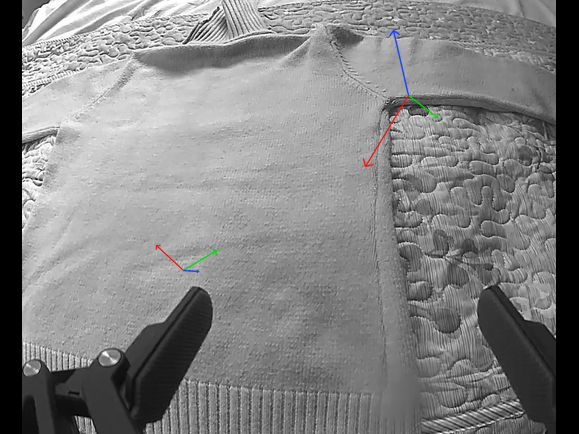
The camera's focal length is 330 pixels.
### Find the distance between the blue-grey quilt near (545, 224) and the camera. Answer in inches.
10.0

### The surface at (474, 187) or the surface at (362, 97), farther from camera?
surface at (362, 97)

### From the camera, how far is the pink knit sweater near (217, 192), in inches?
12.5

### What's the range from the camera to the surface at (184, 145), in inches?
14.2

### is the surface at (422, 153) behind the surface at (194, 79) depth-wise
No

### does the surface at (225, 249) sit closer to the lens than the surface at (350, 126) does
Yes

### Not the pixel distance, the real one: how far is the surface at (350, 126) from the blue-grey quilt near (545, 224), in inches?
9.4

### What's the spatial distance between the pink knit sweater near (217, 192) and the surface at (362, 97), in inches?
7.8

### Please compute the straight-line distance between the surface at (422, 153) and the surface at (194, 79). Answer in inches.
13.2

